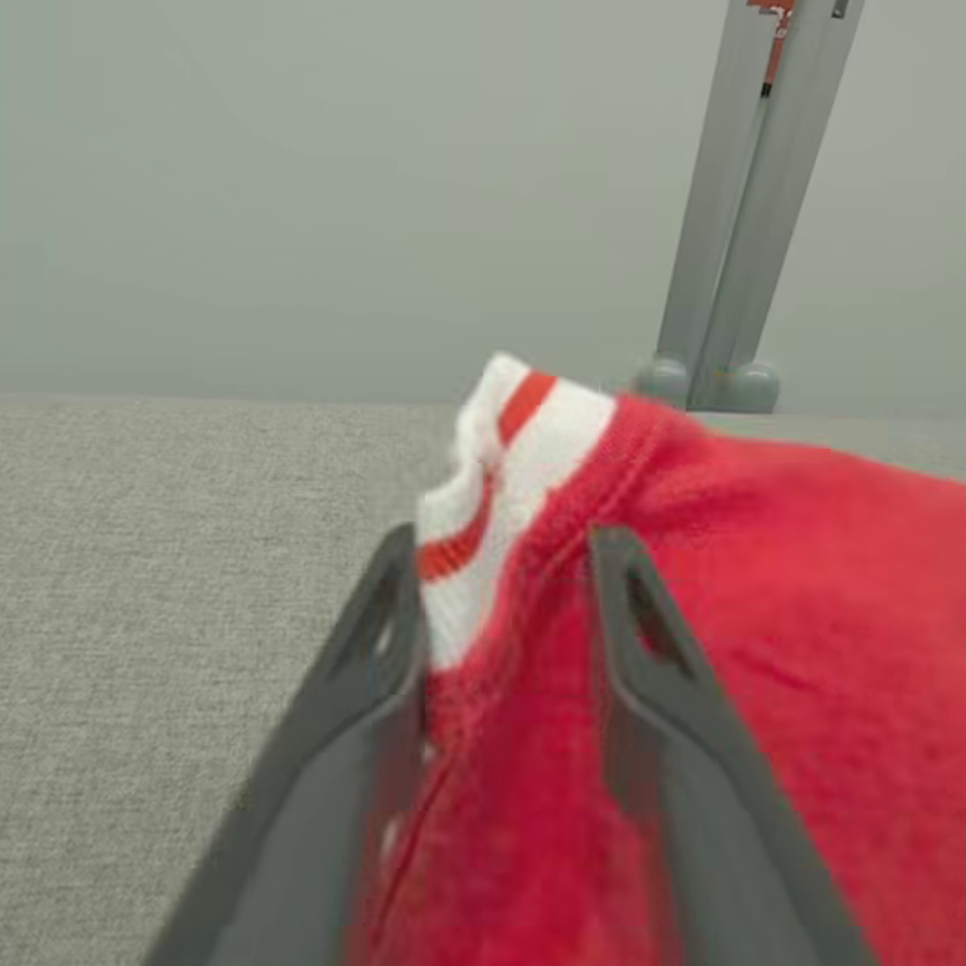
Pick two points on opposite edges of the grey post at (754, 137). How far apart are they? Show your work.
Actual span ≈ 7.5 cm
Opposite edges: (703, 126), (818, 152)
Apparent span = √((818 - 703)² + (152 - 126)²) = 118 px
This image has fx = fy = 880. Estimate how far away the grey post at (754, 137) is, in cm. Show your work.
Distance from the camera = focal length · actual span / apparent span = 880 · 7.5 / 118 = 55.9 cm
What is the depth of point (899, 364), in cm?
63.5
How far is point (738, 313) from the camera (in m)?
0.609
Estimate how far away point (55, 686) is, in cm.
19.6
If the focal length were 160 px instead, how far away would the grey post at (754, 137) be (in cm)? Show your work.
Distance from the camera = focal length · actual span / apparent span = 160 · 7.5 / 118 = 10.2 cm
